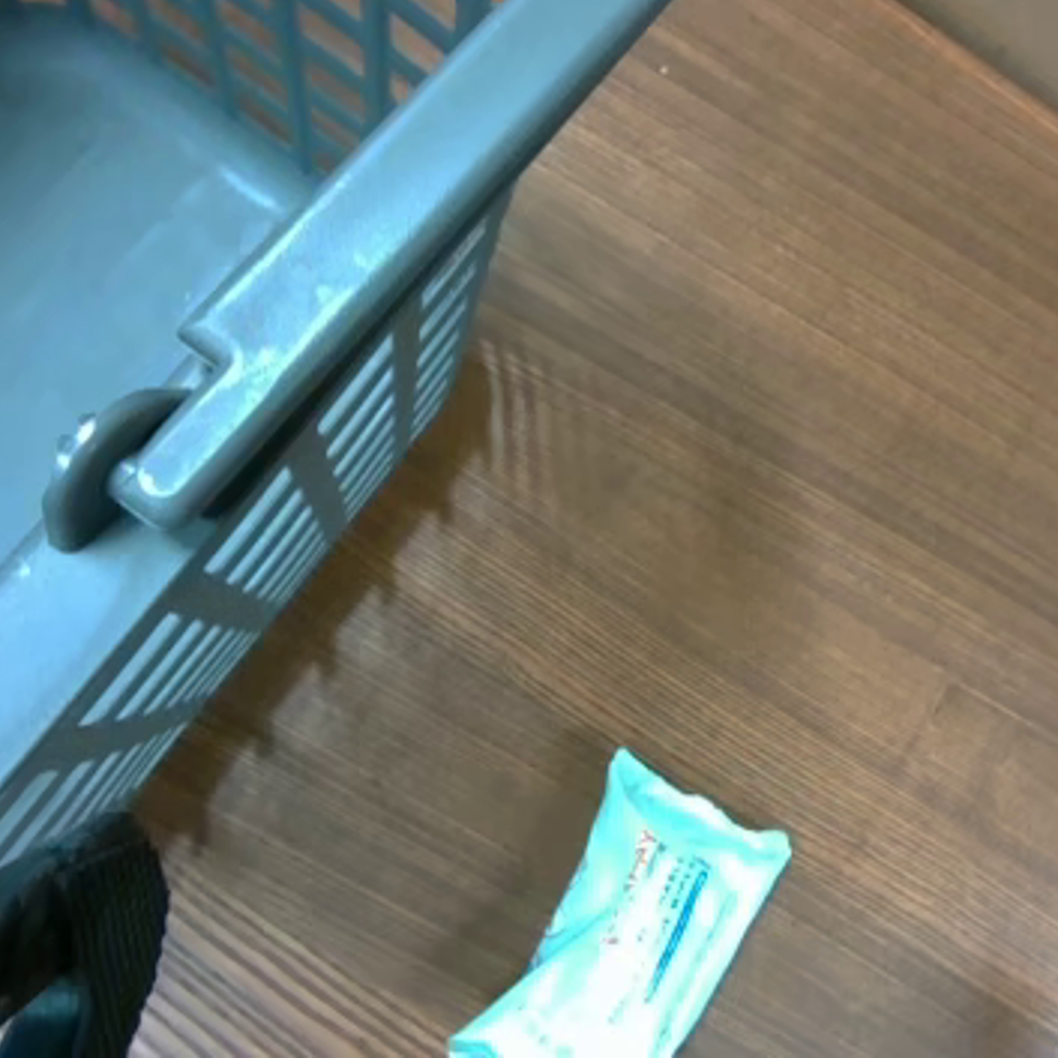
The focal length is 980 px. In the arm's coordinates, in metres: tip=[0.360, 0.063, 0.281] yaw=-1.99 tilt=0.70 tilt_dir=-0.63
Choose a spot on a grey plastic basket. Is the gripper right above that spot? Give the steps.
Grey plastic basket: pixel (19, 205)
Where the gripper would land: (509, 775)
Offset right in the picture ≈ -0.191 m
Offset up in the picture ≈ 0.205 m
Picture right, in the arm's axes = (cos(yaw), sin(yaw)) = (cos(-1.99), sin(-1.99)) = (-0.407, -0.913)
Picture up, in the arm's axes = (-sin(yaw), cos(yaw)) = (0.913, -0.407)
Move = offset right × picture right + offset up × picture up = -0.191 × (-0.407, -0.913) + 0.205 × (0.913, -0.407) = (0.265, 0.091) m
Target = tip + move = (0.360, 0.063) + (0.265, 0.091) = (0.625, 0.154) m
Length of the move = √(0.265² + 0.091²) = 0.280 m
Lined up (within 0.02 m)? 0.280 ≥ 0.02, so no
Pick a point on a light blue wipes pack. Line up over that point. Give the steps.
Light blue wipes pack: pixel (669, 888)
Where the gripper would land: (509, 775)
Offset right in the picture ≈ 0.059 m
Offset up in the picture ≈ -0.039 m
Picture right, in the arm's axes = (cos(yaw), sin(yaw)) = (cos(-1.99), sin(-1.99)) = (-0.407, -0.913)
Picture up, in the arm's axes = (-sin(yaw), cos(yaw)) = (0.913, -0.407)
Move = offset right × picture right + offset up × picture up = 0.059 × (-0.407, -0.913) + (-0.039) × (0.913, -0.407) = (-0.060, -0.038) m
Target = tip + move = (0.360, 0.063) + (-0.060, -0.038) = (0.300, 0.025) m
Length of the move = √((-0.060)² + (-0.038)²) = 0.071 m
Lined up before the move (within 0.02 m)? 0.071 ≥ 0.02, so no
